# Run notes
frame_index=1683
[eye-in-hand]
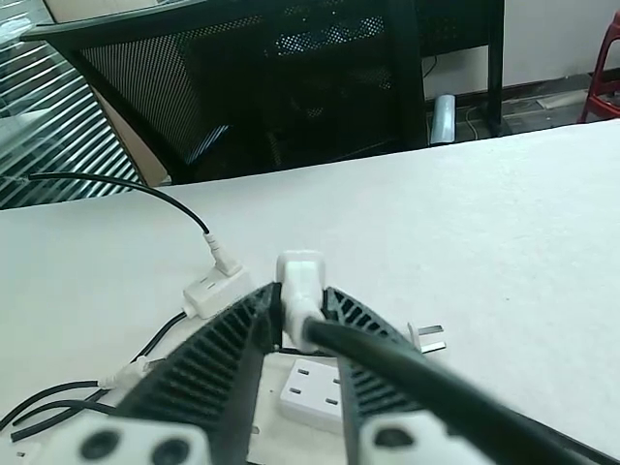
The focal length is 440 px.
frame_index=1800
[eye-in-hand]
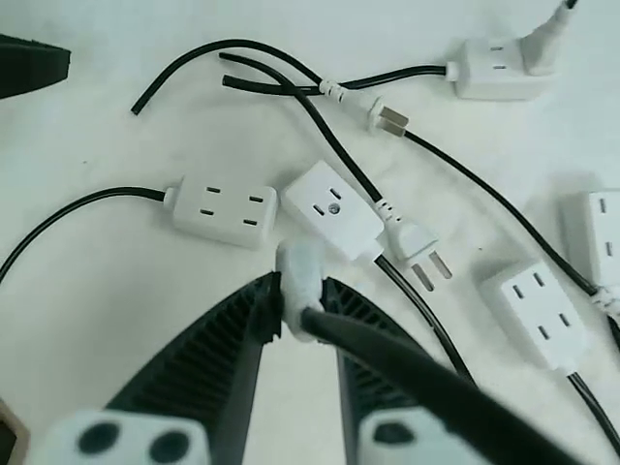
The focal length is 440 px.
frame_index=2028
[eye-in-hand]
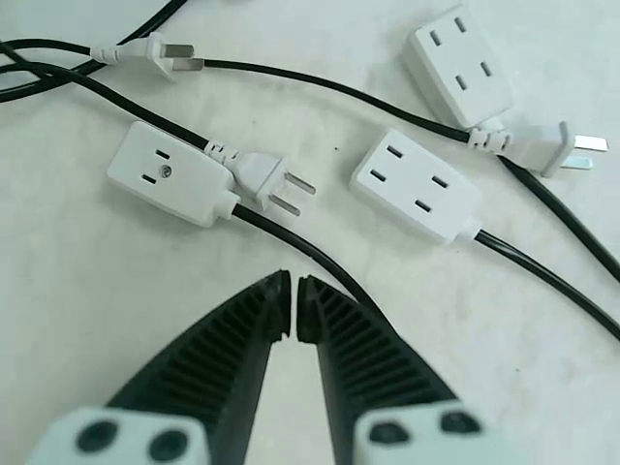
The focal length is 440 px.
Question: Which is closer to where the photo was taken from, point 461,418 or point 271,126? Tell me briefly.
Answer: Going with point 461,418.

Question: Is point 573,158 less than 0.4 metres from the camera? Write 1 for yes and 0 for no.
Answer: 1

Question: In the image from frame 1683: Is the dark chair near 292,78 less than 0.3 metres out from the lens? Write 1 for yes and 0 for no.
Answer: 0

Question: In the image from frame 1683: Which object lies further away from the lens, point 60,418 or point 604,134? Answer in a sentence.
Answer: The farther one is point 604,134.

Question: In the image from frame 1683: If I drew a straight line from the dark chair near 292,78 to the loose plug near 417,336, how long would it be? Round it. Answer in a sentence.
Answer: The distance is about 0.43 metres.

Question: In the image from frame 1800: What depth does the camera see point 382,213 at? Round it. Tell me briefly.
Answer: 0.23 metres, roughly.

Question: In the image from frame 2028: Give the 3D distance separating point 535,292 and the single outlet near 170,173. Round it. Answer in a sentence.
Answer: I'd say 0.17 metres.

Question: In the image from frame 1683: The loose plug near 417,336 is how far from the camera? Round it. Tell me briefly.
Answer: 0.26 metres from the camera.

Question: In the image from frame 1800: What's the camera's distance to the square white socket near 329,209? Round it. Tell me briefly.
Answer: Maybe 0.22 metres.

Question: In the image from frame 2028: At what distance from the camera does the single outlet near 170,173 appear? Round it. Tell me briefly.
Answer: Maybe 0.19 metres.

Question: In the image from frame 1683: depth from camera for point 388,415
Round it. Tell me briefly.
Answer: Approximately 0.08 metres.

